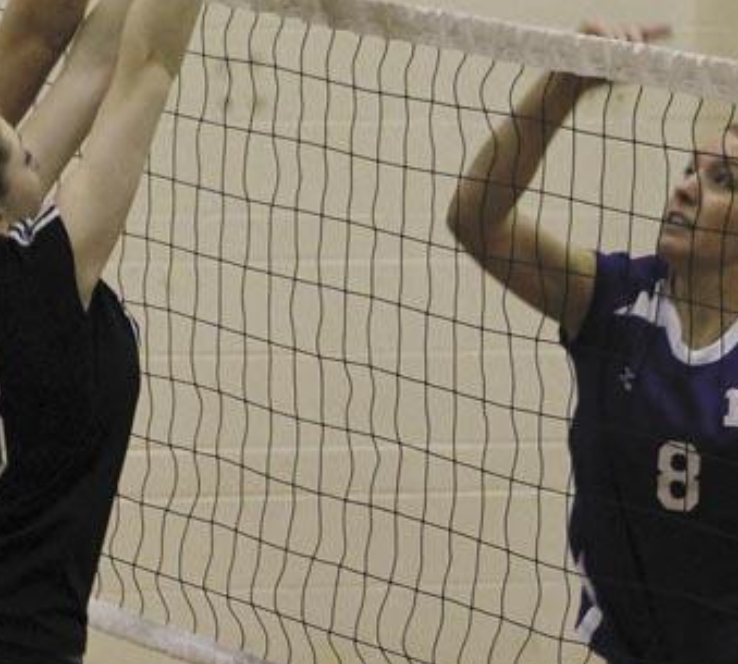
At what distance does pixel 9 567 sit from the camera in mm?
6765

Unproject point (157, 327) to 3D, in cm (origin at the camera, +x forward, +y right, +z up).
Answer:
(1277, -53, 1)

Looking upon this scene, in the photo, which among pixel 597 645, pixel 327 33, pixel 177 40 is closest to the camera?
pixel 177 40

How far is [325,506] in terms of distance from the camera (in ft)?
42.6

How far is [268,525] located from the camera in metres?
13.0

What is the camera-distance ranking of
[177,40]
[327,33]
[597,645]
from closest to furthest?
[177,40] < [597,645] < [327,33]

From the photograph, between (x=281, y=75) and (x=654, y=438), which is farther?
(x=281, y=75)

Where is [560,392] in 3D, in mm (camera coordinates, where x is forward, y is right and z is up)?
(13153, 495, -157)

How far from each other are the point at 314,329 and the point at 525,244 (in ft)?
14.7

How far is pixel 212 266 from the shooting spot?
1279 centimetres

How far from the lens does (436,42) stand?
26.6 feet

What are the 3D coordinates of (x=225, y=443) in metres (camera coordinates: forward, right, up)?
(12.87, -0.36, -0.28)

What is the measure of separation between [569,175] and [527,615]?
1.14 m

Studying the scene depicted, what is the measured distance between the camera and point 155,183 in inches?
500

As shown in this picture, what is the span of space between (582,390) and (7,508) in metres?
1.79

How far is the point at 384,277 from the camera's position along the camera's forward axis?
1287 centimetres

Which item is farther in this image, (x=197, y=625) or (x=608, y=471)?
(x=197, y=625)

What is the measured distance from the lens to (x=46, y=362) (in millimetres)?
6699

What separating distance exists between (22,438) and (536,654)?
668 centimetres

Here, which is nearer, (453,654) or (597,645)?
(597,645)

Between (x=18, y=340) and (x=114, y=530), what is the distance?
584 cm

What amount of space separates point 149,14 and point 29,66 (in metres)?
0.86

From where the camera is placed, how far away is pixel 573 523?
8459 mm
